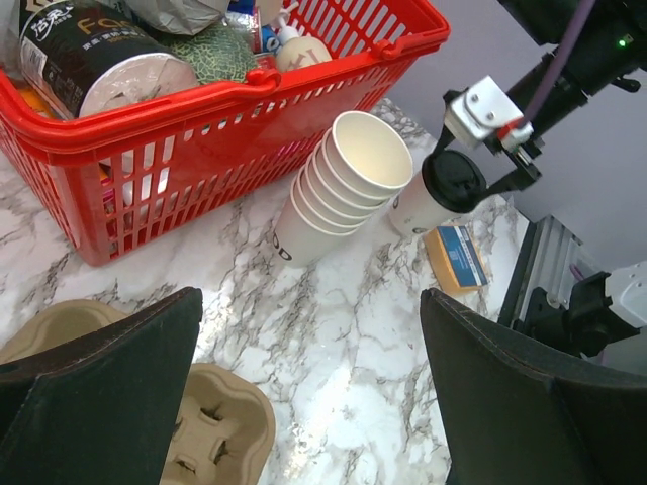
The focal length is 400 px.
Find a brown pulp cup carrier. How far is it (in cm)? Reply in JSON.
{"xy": [225, 426], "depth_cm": 35.9}
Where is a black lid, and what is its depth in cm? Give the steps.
Location: (455, 181)
Opposite edges: (429, 155), (477, 203)
Size in the image = sqrt((477 - 429)^2 + (203 - 155)^2) = 68 px
Physical size ≈ 8.2 cm
Distance from the camera = focal length * physical size / size in the image = 400 * 8.2 / 68 = 48.2 cm
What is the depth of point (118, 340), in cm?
9.3
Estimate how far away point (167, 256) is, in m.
0.437
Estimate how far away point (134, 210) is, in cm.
32.9
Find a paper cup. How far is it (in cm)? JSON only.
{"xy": [331, 177], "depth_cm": 35.4}
